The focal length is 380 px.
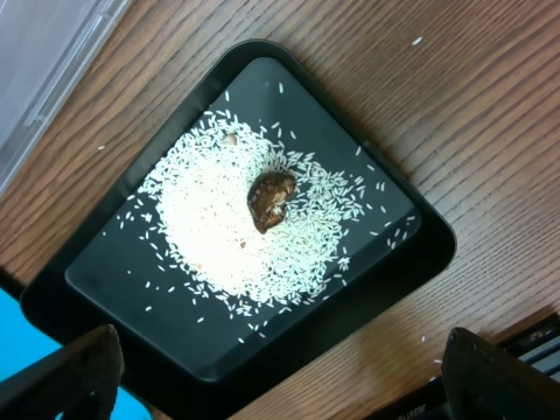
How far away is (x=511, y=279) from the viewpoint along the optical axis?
0.29 meters

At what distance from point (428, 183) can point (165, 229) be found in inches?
7.73

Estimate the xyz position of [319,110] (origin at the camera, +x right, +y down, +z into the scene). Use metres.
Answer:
(0.025, -0.065, 0.246)

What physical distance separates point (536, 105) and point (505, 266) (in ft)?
0.40

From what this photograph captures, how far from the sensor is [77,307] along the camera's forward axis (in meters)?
0.31

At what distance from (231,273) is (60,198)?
0.14 m

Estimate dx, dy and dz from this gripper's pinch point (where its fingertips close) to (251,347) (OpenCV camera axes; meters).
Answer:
(-0.025, 0.086, 0.239)

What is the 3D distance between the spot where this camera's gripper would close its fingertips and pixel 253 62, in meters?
0.19

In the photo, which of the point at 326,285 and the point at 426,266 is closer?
the point at 426,266

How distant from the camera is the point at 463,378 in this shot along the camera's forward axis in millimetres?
85

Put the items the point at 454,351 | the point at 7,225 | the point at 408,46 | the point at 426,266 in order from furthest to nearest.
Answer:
1. the point at 7,225
2. the point at 426,266
3. the point at 408,46
4. the point at 454,351

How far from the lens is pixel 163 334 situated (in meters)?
0.33

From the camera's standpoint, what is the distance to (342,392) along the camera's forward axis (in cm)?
35.4

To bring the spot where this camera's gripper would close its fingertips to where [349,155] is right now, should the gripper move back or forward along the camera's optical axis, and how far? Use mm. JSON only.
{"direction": "forward", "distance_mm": 162}

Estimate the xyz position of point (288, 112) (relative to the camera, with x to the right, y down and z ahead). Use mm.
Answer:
(6, -64, 248)

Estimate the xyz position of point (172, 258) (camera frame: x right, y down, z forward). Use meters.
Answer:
(-0.085, 0.038, 0.298)

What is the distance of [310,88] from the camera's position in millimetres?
240

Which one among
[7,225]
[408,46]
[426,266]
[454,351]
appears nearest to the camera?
[454,351]

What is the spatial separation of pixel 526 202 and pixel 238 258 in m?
0.21

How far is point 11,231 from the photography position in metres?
0.30

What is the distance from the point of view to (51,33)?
0.23 m

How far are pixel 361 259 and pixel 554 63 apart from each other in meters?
0.18

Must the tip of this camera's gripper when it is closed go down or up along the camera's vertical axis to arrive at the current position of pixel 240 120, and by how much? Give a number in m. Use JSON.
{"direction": "up", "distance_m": 0.094}

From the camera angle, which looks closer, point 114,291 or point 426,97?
point 426,97

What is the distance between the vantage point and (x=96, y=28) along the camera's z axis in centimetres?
23.2

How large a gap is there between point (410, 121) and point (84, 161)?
0.23 m

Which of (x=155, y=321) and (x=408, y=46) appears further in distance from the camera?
(x=155, y=321)
